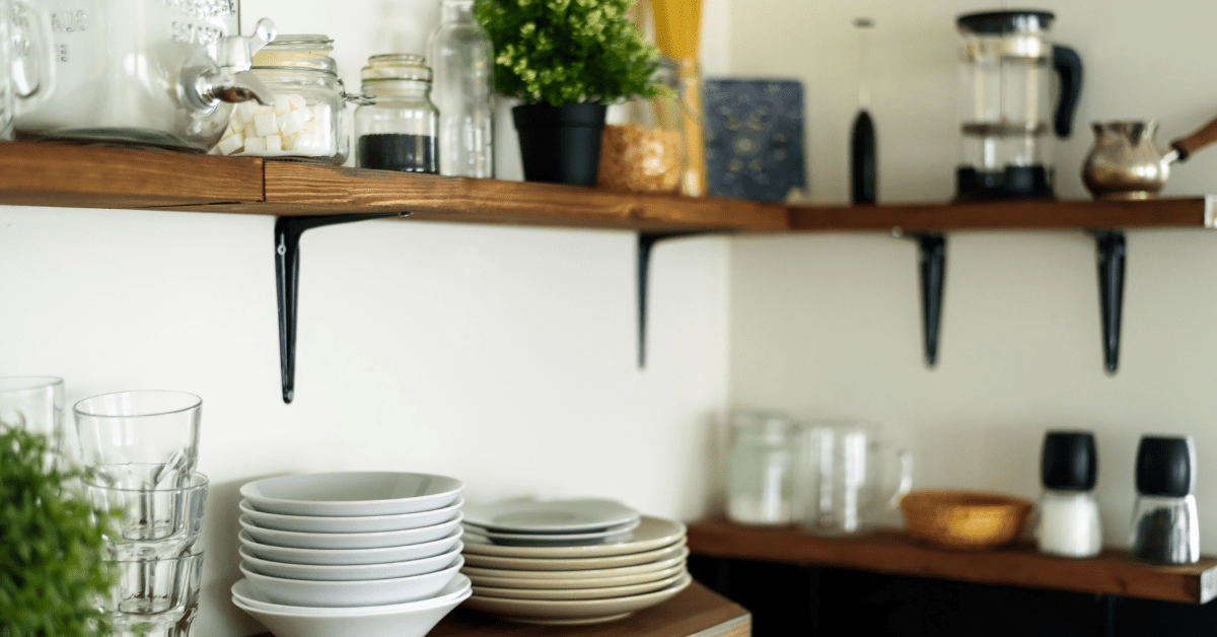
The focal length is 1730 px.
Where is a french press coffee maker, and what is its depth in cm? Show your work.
Position in the image: (1012, 103)
Edge pixels: (1005, 199), (1017, 11)
Size in the image = √((1017 − 1005)² + (199 − 11)²) = 188 px
Physical size ≈ 20.0 cm
Depth = focal length × physical size ÷ size in the image = 1730 × 20.0 ÷ 188 = 184.0 cm
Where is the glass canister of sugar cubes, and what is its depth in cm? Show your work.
Position in the image: (293, 107)
Edge pixels: (269, 157), (325, 37)
Size in the image = √((325 − 269)² + (157 − 37)²) = 132 px
Physical size ≈ 10.6 cm
Depth = focal length × physical size ÷ size in the image = 1730 × 10.6 ÷ 132 = 138.9 cm
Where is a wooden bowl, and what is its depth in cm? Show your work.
Position in the image: (963, 517)
Edge pixels: (905, 515), (1026, 520)
Size in the image = √((1026 − 905)² + (520 − 515)²) = 121 px
Physical size ≈ 12.9 cm
Depth = focal length × physical size ÷ size in the image = 1730 × 12.9 ÷ 121 = 184.4 cm
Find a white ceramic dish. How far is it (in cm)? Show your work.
Position in the image: (268, 606)
Edge pixels: (236, 600), (468, 595)
Size in the image = √((468 − 236)² + (600 − 595)²) = 232 px
Physical size ≈ 19.6 cm
Depth = focal length × physical size ÷ size in the image = 1730 × 19.6 ÷ 232 = 146.2 cm
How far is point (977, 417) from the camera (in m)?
1.931
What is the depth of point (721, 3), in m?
2.072
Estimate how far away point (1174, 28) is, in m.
1.805
